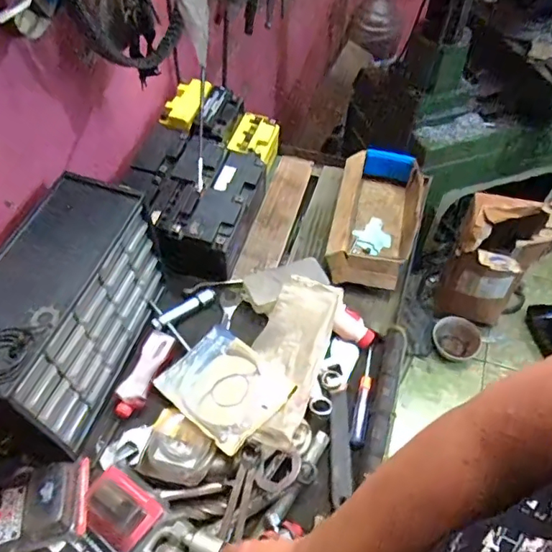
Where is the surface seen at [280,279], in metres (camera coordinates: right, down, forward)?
(0.007, 0.005, 0.806)

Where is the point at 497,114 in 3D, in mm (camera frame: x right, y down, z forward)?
(588, -429, 1364)

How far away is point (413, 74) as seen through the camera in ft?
4.840

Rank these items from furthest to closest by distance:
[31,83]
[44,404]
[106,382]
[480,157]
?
[480,157], [106,382], [31,83], [44,404]

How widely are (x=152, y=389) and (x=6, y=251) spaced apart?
0.262 m

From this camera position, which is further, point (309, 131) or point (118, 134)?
point (309, 131)

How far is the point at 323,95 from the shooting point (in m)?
1.687

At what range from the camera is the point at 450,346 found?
165.4cm

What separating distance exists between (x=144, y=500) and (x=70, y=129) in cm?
50.0

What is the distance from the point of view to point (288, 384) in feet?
2.230

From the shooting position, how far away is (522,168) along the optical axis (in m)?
1.499

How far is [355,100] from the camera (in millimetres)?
1679

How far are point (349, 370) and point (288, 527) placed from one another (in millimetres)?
230

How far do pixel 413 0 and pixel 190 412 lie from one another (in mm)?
1823

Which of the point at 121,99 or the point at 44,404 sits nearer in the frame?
the point at 44,404

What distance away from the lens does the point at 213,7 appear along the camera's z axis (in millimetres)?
829

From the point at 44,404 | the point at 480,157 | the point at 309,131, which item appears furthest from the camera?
the point at 309,131

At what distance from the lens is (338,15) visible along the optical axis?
2.066 m

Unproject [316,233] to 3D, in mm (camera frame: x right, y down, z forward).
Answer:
(70, -73, 886)

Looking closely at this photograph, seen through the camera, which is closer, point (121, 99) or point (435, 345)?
point (121, 99)

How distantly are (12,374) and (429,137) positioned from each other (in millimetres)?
1195

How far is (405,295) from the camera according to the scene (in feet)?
5.483

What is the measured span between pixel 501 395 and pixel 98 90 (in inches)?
26.56
